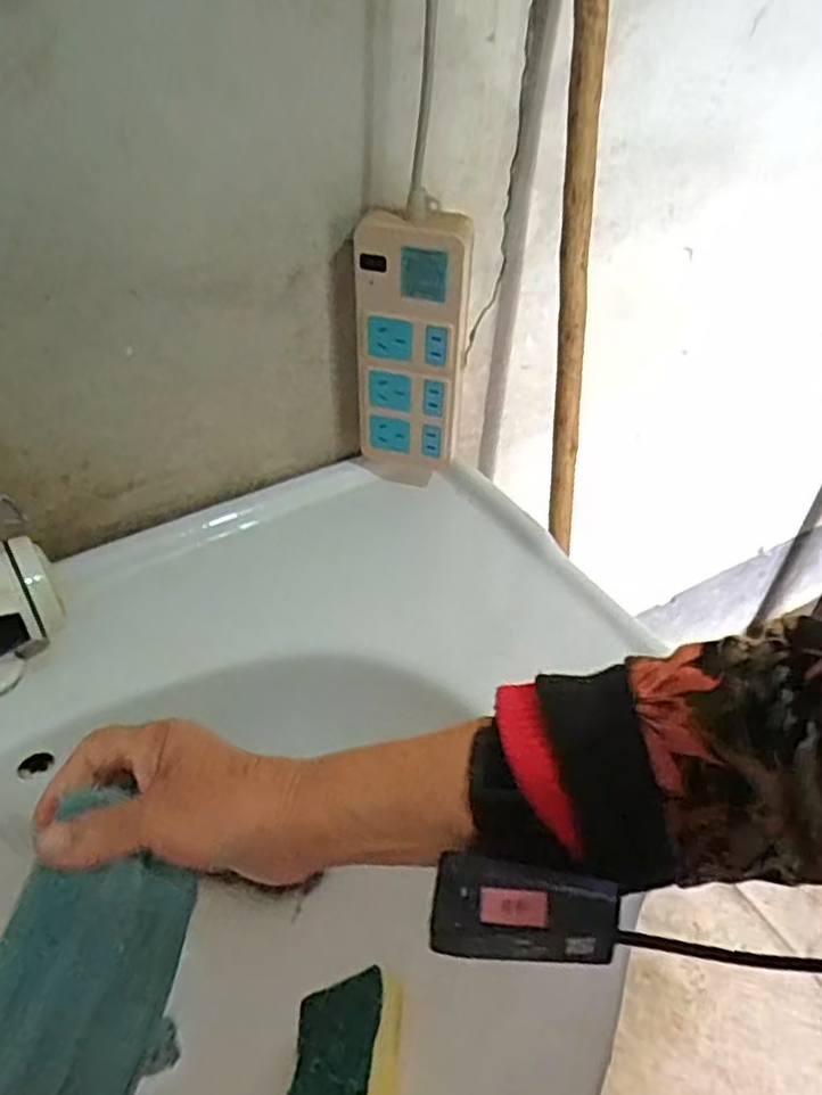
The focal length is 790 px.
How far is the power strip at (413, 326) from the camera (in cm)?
60.5
